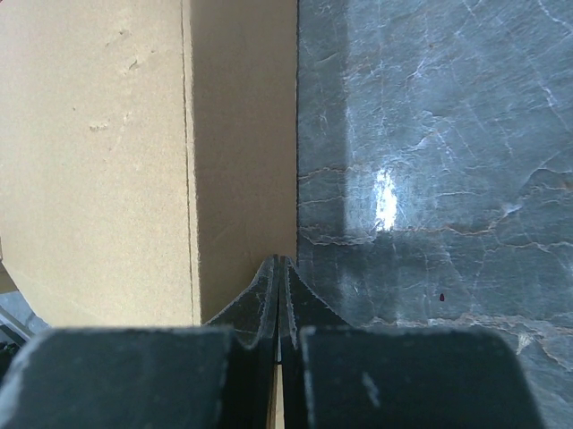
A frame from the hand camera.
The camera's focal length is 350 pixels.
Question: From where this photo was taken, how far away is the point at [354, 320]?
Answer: 15.8 centimeters.

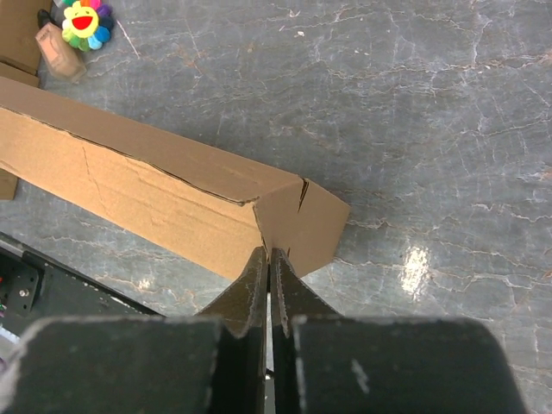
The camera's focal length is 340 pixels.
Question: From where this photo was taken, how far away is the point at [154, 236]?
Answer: 19.2 centimeters.

